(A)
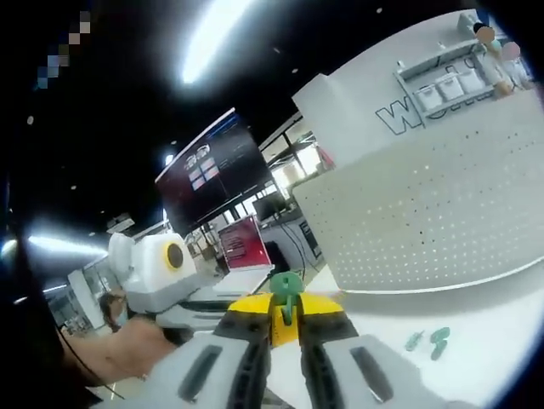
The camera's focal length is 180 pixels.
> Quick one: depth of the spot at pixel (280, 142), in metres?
4.3 metres
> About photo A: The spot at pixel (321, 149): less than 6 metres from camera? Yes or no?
yes
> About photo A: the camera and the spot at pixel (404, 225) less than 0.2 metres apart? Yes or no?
no
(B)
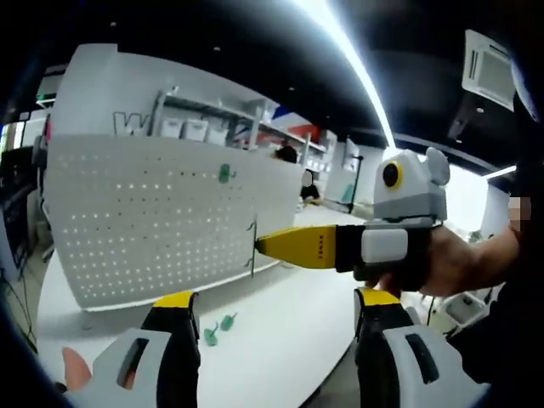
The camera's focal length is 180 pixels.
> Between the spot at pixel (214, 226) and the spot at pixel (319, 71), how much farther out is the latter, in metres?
1.9 metres
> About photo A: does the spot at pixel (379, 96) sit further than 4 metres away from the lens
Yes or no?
no
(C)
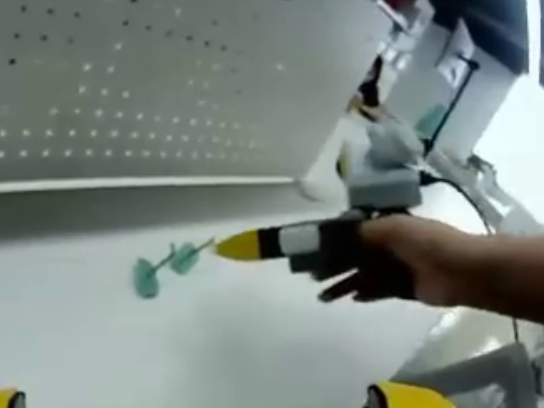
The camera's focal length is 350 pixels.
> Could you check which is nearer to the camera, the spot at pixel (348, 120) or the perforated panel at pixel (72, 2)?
the perforated panel at pixel (72, 2)
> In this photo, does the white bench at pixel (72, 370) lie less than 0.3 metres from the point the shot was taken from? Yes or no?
yes
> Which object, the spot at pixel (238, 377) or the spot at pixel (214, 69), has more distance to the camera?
the spot at pixel (214, 69)
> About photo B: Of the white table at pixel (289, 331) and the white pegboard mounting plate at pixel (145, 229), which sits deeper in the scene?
the white table
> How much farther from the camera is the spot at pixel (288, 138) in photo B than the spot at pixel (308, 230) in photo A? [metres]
1.1 metres
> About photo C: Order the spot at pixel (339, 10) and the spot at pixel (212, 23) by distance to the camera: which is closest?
the spot at pixel (212, 23)
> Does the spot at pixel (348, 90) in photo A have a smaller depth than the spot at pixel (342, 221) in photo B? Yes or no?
no
